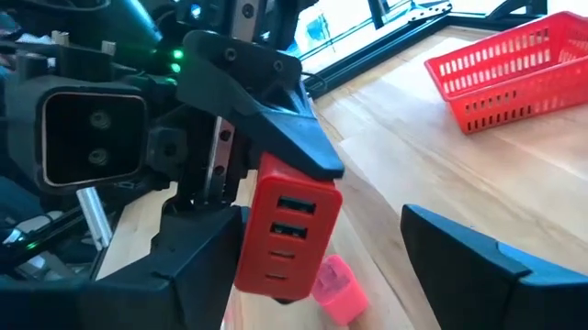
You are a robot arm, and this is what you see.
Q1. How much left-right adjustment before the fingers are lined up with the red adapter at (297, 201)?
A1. Close to 11 millimetres to the left.

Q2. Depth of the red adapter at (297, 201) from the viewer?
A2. About 92 millimetres.

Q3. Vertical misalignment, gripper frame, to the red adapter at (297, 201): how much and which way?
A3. Moving 13 millimetres up aligns it.

